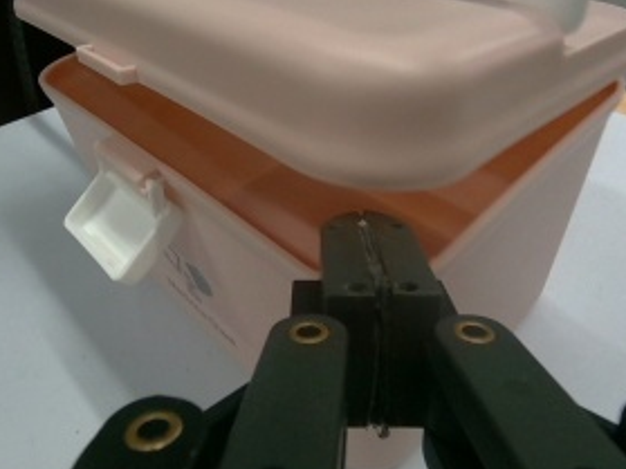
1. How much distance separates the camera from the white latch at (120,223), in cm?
17.7 centimetres.
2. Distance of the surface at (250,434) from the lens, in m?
0.054 metres.
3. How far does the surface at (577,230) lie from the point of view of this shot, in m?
0.296 metres.
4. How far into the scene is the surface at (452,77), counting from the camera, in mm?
76 millimetres.
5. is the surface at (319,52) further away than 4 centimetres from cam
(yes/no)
Yes.
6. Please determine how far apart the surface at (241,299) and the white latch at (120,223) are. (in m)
0.052 metres.
